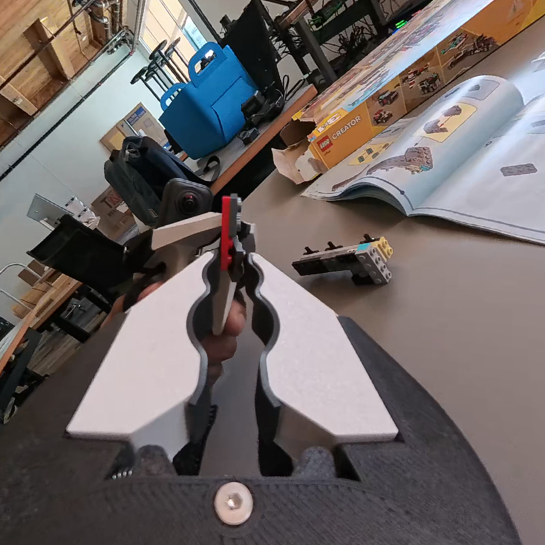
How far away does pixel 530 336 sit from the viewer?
0.17 metres

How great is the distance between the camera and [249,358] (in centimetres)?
27.6

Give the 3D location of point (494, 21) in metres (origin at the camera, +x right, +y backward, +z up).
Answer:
(0.225, -0.379, 0.261)

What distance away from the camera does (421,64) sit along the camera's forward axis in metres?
0.39

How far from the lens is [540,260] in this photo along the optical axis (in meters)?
0.19

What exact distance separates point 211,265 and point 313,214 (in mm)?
284

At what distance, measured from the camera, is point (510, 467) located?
139mm

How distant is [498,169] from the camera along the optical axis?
0.824 ft

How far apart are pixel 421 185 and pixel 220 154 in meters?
1.20

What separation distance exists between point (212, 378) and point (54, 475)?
6.98 inches

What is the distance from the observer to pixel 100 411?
6.3 centimetres

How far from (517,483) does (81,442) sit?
0.16 metres

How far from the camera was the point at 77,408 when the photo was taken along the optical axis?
0.06 m

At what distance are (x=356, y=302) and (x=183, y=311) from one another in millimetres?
181

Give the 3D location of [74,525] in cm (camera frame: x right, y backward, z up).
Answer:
(-2.9, -4.3, -3.7)

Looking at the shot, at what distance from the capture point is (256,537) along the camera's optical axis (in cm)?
4.6

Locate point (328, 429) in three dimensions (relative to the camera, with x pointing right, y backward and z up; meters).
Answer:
(0.010, -0.067, -0.032)
